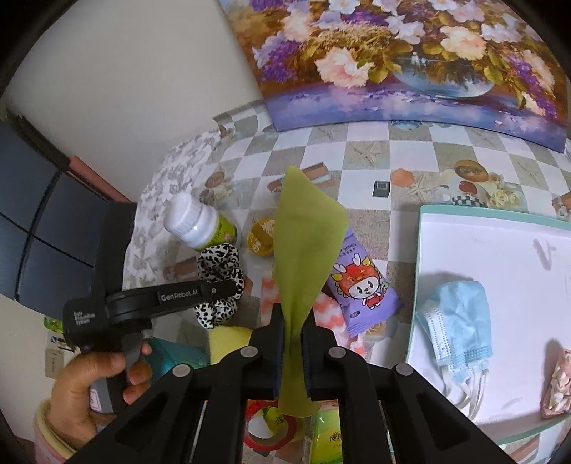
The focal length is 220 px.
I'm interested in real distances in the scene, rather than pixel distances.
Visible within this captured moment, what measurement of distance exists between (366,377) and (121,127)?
0.995 meters

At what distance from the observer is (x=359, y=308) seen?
0.177 metres

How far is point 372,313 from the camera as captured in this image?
0.579 ft

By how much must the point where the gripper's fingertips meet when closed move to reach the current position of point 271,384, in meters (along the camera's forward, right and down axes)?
(-0.065, -0.007, 0.009)

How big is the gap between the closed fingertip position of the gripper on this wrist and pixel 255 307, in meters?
0.133

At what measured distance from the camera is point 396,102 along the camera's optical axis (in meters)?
0.250

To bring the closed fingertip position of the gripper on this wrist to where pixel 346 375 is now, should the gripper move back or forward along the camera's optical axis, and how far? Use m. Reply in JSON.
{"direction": "back", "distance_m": 0.066}

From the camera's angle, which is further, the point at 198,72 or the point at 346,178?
the point at 198,72

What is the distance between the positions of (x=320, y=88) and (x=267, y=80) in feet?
0.310

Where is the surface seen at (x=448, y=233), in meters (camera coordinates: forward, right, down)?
(0.186, 0.167, -0.019)

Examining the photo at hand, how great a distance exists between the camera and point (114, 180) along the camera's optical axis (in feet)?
3.188

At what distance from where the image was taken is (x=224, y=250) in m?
0.241

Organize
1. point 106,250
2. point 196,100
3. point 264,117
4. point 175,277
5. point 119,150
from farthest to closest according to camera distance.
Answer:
point 119,150 > point 196,100 > point 264,117 > point 175,277 > point 106,250

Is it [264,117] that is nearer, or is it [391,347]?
[391,347]

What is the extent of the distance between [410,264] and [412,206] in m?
0.070

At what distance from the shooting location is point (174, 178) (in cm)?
49.2

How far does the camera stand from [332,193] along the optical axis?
0.885ft

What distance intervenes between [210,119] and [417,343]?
647 millimetres

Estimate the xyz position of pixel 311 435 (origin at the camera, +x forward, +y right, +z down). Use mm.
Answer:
(133, 18, 152)

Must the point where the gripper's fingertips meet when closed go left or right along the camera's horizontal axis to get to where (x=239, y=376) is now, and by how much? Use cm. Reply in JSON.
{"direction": "left", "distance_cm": 1.8}

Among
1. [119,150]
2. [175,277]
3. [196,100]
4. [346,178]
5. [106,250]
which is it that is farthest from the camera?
[119,150]

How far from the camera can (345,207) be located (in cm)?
25.5

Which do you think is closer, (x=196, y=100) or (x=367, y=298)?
(x=367, y=298)

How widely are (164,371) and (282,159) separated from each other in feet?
1.104

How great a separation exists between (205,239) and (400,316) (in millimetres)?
228

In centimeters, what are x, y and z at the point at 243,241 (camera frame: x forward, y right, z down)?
(30.0, -6.4, -1.4)

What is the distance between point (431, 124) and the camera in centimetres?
24.6
